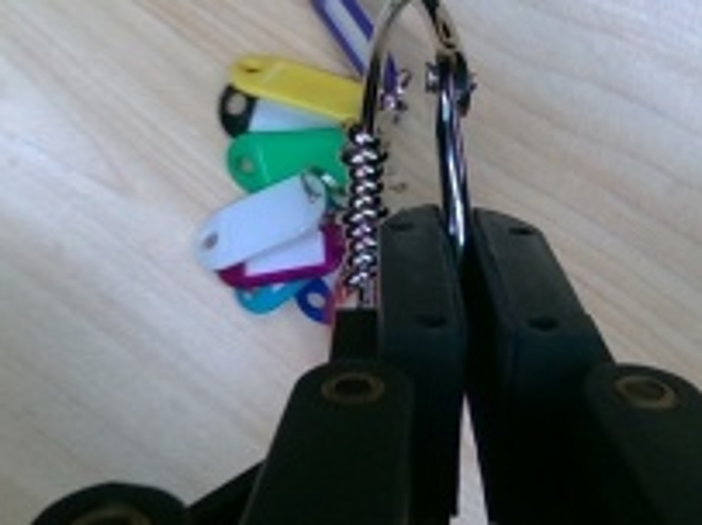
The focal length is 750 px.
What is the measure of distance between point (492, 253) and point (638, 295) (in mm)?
162

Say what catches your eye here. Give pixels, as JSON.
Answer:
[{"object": "ring", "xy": [440, 84]}]

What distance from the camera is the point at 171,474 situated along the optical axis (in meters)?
0.26

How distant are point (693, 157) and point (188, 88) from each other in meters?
0.16

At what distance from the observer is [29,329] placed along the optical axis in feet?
0.82

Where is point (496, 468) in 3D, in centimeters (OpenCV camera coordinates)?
(1.7, 2.3, 8.5)

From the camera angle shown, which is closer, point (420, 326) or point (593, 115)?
point (420, 326)

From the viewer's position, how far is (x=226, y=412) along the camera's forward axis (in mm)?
252

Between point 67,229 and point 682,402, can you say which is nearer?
point 682,402

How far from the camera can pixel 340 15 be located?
0.746 feet

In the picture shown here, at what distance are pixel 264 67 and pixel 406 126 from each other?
0.05 m

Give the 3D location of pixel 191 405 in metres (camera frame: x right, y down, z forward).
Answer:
(-0.052, 0.047, 0.252)

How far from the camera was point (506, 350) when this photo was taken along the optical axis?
81 millimetres

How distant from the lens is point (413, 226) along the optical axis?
0.12 meters

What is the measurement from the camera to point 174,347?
0.817ft

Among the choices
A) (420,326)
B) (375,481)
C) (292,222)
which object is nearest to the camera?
(375,481)

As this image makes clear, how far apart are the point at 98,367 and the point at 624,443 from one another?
0.705ft

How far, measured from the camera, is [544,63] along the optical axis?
23.1 cm
